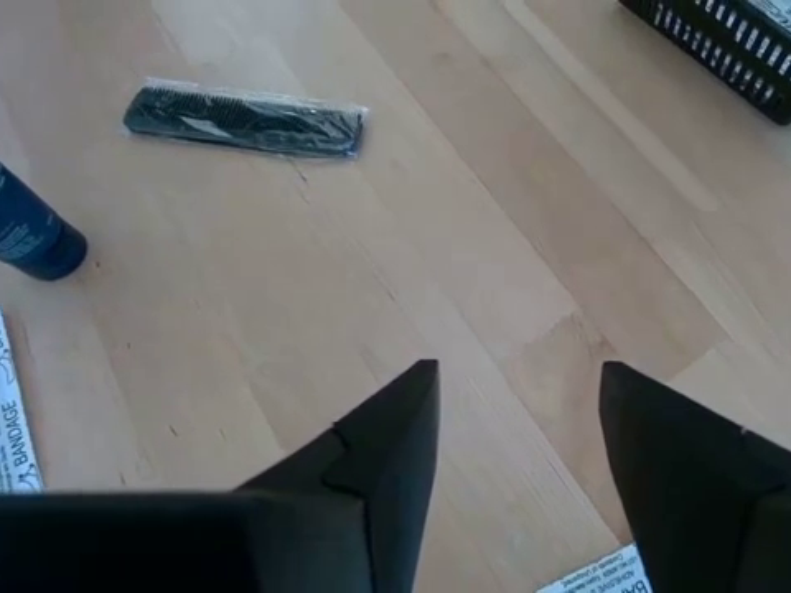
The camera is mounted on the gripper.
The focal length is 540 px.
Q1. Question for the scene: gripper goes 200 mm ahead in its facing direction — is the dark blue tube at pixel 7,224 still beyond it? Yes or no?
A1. no

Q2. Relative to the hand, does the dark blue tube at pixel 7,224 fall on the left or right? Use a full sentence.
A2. For alignment with the dark blue tube at pixel 7,224, the direction of travel is left.

